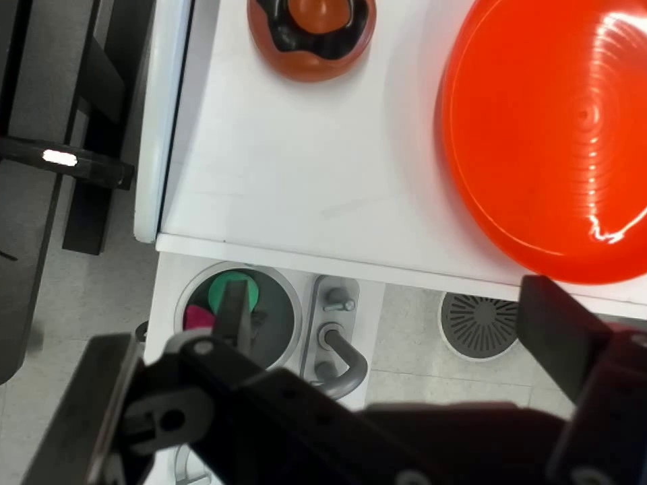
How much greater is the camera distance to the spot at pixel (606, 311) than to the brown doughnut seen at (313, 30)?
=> 87 mm
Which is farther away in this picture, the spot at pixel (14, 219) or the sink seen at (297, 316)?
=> the sink seen at (297, 316)
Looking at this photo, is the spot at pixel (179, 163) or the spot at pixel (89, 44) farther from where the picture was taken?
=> the spot at pixel (89, 44)
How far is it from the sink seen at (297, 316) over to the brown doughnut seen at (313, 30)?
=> 473 mm
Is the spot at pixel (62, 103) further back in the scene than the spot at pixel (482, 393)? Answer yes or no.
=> no
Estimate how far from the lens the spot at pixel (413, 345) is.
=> 1188 mm
